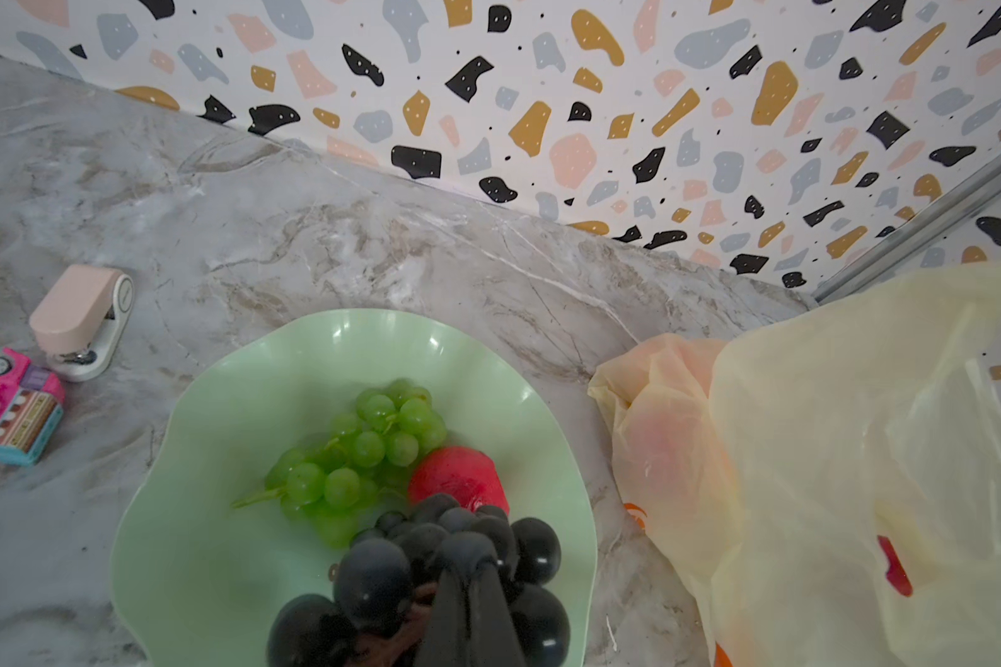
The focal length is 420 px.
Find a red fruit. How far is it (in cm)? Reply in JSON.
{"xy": [456, 470], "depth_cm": 23.5}
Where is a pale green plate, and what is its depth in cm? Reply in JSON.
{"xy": [208, 567], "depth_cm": 18.9}
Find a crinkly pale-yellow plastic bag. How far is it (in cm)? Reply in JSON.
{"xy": [818, 436], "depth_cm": 18.3}
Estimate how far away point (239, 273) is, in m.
0.319
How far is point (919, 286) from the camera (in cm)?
16.3
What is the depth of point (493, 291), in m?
0.406
